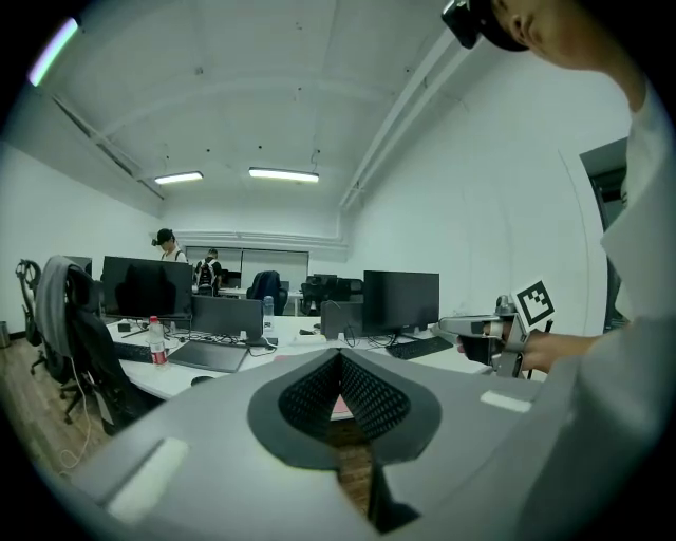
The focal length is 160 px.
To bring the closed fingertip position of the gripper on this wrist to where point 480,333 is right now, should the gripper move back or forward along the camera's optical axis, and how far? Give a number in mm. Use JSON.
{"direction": "forward", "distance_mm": 74}

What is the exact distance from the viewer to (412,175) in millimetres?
1673

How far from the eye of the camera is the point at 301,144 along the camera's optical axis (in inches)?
90.40

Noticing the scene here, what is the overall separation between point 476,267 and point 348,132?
2.596 m

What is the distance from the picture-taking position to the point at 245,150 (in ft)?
7.480

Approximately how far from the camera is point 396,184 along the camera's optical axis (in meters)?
2.015

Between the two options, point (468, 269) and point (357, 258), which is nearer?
point (468, 269)

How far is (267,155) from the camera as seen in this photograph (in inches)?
98.07

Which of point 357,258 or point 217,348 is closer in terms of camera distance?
point 217,348

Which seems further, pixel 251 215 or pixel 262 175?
pixel 251 215

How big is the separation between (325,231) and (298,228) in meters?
0.652

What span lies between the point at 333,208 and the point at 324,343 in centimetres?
349.4

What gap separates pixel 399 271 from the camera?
75.06 inches

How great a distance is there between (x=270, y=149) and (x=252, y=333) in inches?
120.15

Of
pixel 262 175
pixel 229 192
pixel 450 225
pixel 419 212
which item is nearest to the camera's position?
pixel 450 225

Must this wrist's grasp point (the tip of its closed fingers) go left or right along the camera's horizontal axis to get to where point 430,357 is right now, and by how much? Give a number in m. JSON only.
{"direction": "right", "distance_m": 0.492}

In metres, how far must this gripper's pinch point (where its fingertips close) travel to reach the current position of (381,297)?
0.858

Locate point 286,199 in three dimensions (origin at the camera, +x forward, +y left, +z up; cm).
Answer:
(358.3, 120.8, 173.9)

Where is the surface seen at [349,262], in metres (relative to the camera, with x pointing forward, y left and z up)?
(3.938, -0.312, 0.201)

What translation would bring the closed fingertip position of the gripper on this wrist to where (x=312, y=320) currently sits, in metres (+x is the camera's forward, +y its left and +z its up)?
(1.314, 0.234, -0.410)

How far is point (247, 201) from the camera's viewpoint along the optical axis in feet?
11.149

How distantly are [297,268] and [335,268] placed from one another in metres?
0.981

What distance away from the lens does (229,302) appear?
85.3 centimetres

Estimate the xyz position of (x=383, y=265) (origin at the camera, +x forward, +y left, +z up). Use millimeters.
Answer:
(2301, -702, 72)

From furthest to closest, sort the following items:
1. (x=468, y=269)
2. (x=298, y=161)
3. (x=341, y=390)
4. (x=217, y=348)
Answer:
(x=298, y=161), (x=468, y=269), (x=217, y=348), (x=341, y=390)

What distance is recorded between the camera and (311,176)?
2.387m

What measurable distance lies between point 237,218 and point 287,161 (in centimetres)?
180.0
